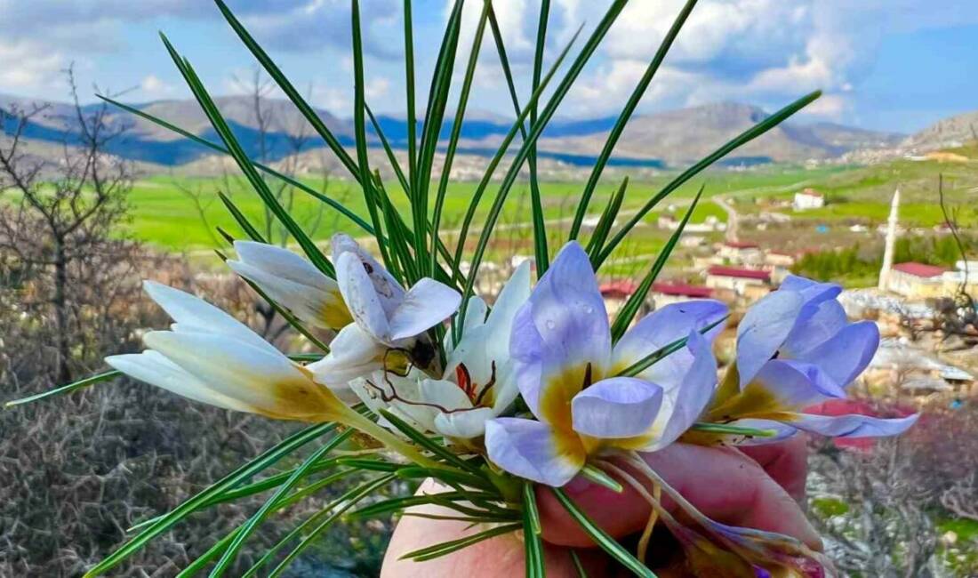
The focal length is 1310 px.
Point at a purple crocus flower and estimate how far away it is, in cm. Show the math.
Pixel: (593, 376)
Edges: (485, 439), (724, 306)
Apparent size = √((724 − 485)² + (439 − 306)²) = 274 px
Actual size ≈ 6.0 cm
Depth = focal length × actual size ÷ apparent size = 1310 × 6.0 ÷ 274 = 28.7 cm
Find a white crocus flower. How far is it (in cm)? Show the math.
Pixel: (237, 369)
Edges: (147, 333), (428, 460)
Apparent size = √((428 − 147)² + (460 − 333)²) = 308 px
Actual size ≈ 6.7 cm
Depth = focal length × actual size ÷ apparent size = 1310 × 6.7 ÷ 308 = 28.5 cm
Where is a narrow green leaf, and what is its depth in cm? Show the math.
Pixel: (499, 157)
Edges: (455, 336), (578, 28)
Apparent size = √((578 − 455)² + (336 − 28)²) = 332 px
Actual size ≈ 8.8 cm
Depth = focal length × actual size ÷ apparent size = 1310 × 8.8 ÷ 332 = 34.7 cm
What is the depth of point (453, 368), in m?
0.304
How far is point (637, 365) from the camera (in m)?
0.301
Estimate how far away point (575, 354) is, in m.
0.296
